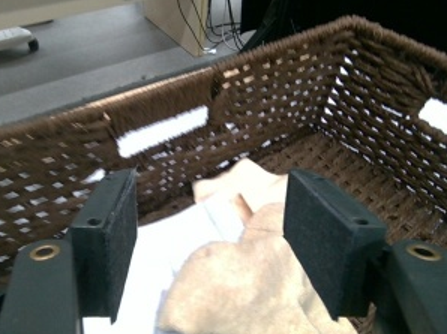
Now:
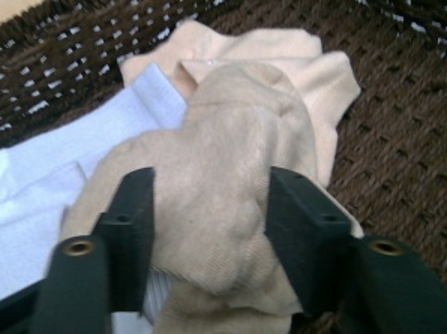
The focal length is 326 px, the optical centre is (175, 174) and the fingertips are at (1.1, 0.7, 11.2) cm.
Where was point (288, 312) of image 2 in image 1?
out of view
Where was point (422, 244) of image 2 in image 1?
out of view
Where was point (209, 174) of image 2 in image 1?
[264, 281]
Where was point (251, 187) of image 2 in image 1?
[294, 294]
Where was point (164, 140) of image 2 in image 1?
[228, 250]
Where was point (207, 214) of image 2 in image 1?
[266, 308]
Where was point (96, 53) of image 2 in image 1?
[179, 174]
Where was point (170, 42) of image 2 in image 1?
[230, 173]
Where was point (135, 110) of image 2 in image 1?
[204, 222]
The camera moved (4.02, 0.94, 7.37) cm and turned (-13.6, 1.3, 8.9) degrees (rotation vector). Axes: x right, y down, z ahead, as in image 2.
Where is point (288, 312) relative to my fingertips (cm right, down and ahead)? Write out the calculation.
In image 1: out of view, so can't triangulate
Depth by eye ≈ 11.2 cm
Right of the camera = (x − centre x) × depth ÷ focal length = (288 − 175) × 11.2 ÷ 326 = 3.9 cm
Down from the camera = (y − centre y) × depth ÷ focal length = (312 − 174) × 11.2 ÷ 326 = 4.7 cm
From the fingertips = (right, down, depth) − fingertips = (3.9, 4.7, 11.2) − (1.1, 0.7, 11.2) = (2.8, 4.0, 0.0) cm
Is that point where the fingertips would close? no
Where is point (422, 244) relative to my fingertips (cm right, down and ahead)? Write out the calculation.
In image 1: out of view, so can't triangulate
Depth by eye ≈ 15.2 cm
Right of the camera = (x − centre x) × depth ÷ focal length = (422 − 175) × 15.2 ÷ 326 = 11.5 cm
Down from the camera = (y − centre y) × depth ÷ focal length = (244 − 174) × 15.2 ÷ 326 = 3.3 cm
From the fingertips = (right, down, depth) − fingertips = (11.5, 3.3, 15.2) − (1.1, 0.7, 11.2) = (10.4, 2.6, 4.0) cm
Is that point where the fingertips would close? no
